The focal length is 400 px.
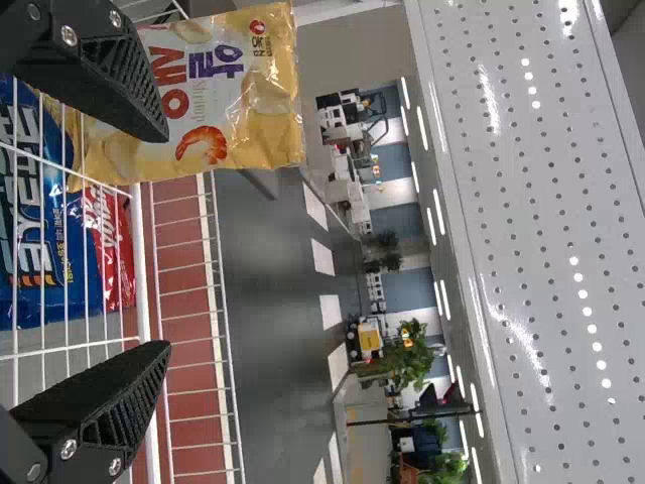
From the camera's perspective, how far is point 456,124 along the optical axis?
1.336ft

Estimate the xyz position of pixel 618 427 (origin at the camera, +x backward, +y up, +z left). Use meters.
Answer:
(-0.346, -0.165, -0.256)

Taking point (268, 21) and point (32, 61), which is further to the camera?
point (268, 21)

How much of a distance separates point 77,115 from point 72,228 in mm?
114

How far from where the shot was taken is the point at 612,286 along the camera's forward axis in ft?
1.199

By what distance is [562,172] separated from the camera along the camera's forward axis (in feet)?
1.274

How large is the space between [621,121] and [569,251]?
5.64 inches

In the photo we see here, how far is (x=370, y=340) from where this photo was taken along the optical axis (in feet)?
21.305

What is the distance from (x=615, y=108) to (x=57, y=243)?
0.571 meters

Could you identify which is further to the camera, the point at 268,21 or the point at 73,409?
the point at 268,21

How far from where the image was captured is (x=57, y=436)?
9.4 centimetres

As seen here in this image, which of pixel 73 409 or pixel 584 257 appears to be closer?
pixel 73 409

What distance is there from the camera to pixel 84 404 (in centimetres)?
11.0

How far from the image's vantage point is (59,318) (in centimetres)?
38.9

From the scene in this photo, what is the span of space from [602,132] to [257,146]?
34.0cm

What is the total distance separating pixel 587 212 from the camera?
37.9 centimetres

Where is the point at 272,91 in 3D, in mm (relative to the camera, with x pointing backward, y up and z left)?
(-378, 142, 52)

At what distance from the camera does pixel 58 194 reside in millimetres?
391

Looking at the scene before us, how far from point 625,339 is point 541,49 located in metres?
0.299

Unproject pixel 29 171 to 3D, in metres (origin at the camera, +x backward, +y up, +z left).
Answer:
(-0.376, 0.065, 0.284)

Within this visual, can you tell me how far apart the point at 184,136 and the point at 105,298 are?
0.195 meters
